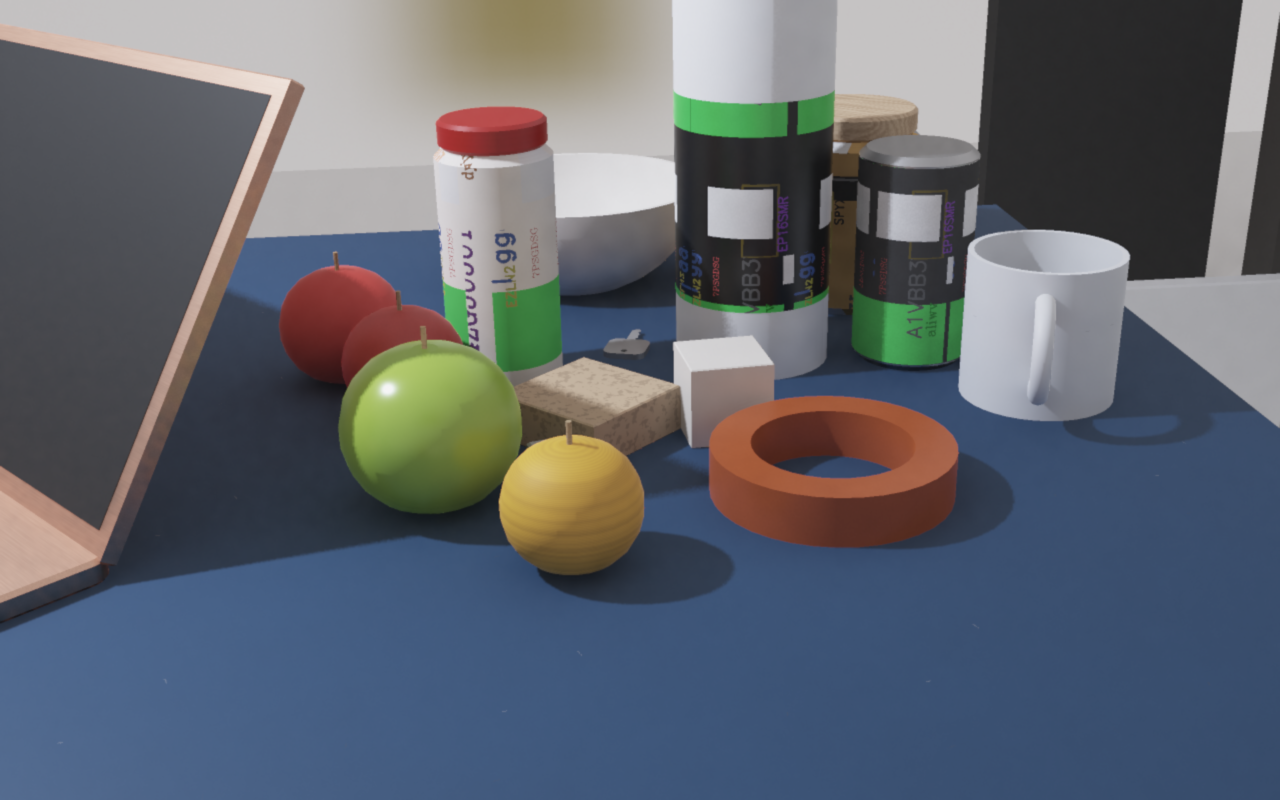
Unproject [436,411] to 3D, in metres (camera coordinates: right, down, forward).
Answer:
(-0.087, 0.005, 0.612)

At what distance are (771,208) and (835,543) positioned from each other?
0.718 feet

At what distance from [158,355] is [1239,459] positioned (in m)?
0.505

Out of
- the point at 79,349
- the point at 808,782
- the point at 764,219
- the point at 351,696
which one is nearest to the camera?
the point at 808,782

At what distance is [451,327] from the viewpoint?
74.5cm

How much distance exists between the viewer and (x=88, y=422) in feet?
2.062

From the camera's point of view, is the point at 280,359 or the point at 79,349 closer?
the point at 79,349

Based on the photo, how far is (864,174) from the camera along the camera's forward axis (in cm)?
78.3

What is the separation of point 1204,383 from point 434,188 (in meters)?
4.351

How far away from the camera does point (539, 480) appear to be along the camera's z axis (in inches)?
22.59

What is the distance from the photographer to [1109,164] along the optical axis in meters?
3.518

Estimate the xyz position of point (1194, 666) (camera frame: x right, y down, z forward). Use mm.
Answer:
(205, 99, 527)

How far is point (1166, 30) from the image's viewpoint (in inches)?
134.00

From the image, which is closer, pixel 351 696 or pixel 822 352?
pixel 351 696

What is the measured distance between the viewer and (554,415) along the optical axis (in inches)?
27.51

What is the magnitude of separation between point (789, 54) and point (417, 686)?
384 millimetres

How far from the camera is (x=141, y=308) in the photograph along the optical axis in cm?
62.7

